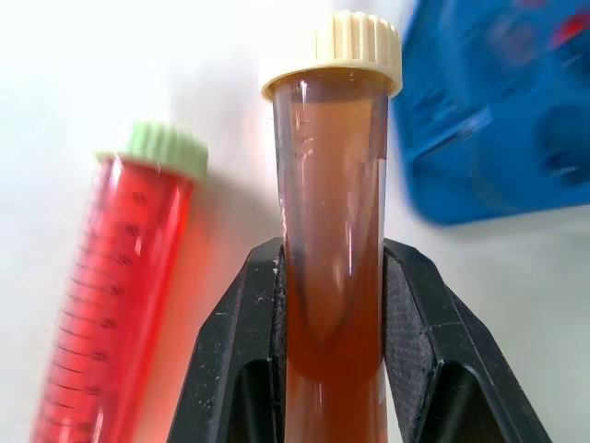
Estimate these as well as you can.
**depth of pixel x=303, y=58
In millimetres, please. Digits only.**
77

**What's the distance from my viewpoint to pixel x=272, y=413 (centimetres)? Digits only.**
6.3

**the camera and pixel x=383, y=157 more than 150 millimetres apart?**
No.

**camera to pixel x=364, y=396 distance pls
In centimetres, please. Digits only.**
8.3

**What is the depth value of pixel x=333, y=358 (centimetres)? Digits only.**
8.1

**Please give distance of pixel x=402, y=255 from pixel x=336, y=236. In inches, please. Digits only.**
0.6

